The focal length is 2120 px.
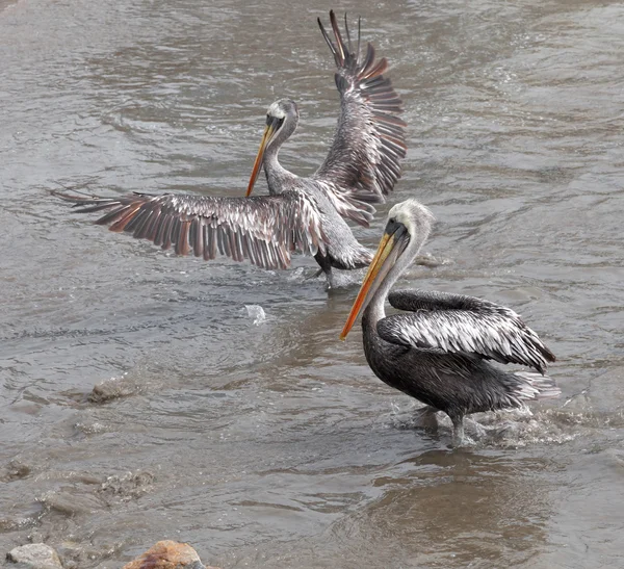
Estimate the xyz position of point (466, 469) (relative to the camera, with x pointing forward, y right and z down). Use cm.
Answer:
(905, 66, 79)

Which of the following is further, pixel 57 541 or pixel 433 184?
pixel 433 184

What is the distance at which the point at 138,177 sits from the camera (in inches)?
650

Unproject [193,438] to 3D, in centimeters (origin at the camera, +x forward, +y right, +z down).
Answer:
(966, -54, 70)

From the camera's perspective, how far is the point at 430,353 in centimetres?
934

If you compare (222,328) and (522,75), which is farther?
(522,75)

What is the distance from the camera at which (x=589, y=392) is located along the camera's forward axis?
1007cm

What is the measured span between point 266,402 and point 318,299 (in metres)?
3.01

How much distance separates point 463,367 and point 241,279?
4.75 m

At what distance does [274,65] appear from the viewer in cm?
2109

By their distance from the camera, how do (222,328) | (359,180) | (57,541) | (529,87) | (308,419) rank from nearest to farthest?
(57,541) < (308,419) < (222,328) < (359,180) < (529,87)

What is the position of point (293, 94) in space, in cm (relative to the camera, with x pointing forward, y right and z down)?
(1962, -17, -176)

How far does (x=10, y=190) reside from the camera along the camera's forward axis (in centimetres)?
1616

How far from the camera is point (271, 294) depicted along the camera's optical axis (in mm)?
13492

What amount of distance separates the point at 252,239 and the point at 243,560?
5.35 meters

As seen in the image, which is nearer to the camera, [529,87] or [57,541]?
[57,541]

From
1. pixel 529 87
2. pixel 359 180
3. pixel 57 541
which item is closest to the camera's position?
pixel 57 541

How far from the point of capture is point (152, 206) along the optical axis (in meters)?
12.3

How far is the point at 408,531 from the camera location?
8094 millimetres

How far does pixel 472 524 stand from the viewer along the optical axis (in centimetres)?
815

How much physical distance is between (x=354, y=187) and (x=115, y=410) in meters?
4.92

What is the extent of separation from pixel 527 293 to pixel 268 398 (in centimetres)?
242

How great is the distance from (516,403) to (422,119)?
9025mm
